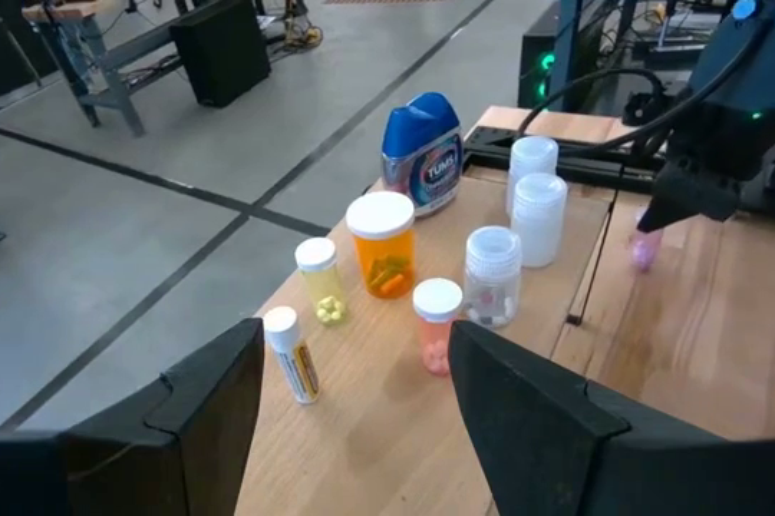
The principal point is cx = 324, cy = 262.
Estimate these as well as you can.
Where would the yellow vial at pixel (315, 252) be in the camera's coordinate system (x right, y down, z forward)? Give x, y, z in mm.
(-5, -6, 301)

